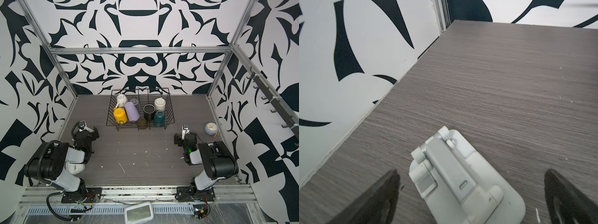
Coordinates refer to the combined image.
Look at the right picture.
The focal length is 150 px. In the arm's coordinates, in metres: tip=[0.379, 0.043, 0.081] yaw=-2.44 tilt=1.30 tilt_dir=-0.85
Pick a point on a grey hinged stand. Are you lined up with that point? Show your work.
Grey hinged stand: pixel (459, 181)
Spot straight below the gripper: (473, 201)
Gap right in the image ~ -0.012 m
Gap up in the image ~ 0.015 m
Image right, in the arm's axes = (cos(yaw), sin(yaw)) = (cos(-2.44), sin(-2.44)) = (-0.764, -0.645)
Image up, in the arm's axes = (-sin(yaw), cos(yaw)) = (0.645, -0.764)
Move = gap right * image right + gap up * image up = -0.012 * (-0.764, -0.645) + 0.015 * (0.645, -0.764) = (0.019, -0.004) m
New position = tip + move = (0.379, 0.043) + (0.019, -0.004) = (0.398, 0.039) m
Length of the move = sqrt(0.019**2 + (-0.004)**2) = 0.019 m
Lined up (within 0.02 m)? 0.019 < 0.02, so yes
